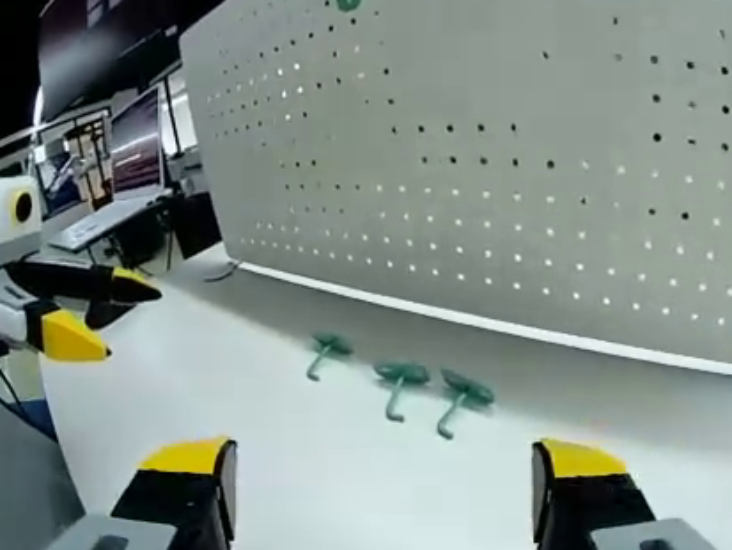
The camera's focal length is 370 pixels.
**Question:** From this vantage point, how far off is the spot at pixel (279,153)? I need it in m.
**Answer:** ~0.396 metres

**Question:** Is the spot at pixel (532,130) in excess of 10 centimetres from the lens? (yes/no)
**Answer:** Yes

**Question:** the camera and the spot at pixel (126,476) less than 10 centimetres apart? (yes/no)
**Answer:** No

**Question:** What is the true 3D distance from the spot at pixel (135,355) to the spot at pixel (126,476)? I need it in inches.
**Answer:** ~7.5 inches

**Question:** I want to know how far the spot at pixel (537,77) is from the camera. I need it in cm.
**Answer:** ~21.0 centimetres

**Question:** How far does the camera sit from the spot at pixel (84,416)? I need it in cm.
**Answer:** ~28.6 centimetres

